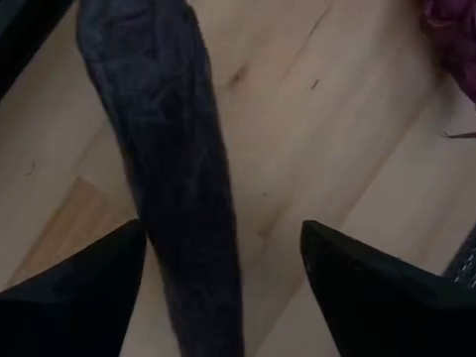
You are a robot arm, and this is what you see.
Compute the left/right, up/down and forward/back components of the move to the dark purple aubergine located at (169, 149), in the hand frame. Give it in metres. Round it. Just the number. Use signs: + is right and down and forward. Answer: [-0.02, -0.03, +0.00]
